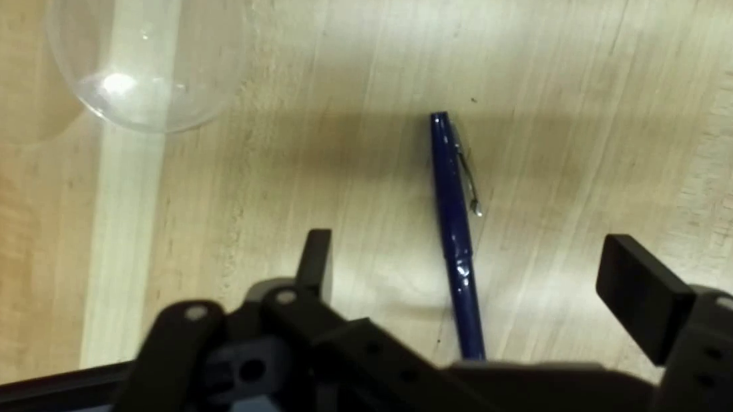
Give me the range from the camera to the dark blue pen at [453, 209].
19.1 centimeters
is the spot at pixel [462, 53] closer than 8.2 centimeters to the camera
(Y/N)
N
What's the depth to the spot at pixel [492, 78]?
18.9 centimeters
Does the spot at pixel [375, 80] fall at a range of less than 10 centimeters from the camera? (Y/N)
N
What is the depth value of the spot at pixel [153, 61]?
19.9 centimeters
Can you tell how far the spot at pixel [149, 126] is from the camera?
20.5 centimeters
How far back from the lens is the spot at pixel [137, 51]?
19.9 centimeters
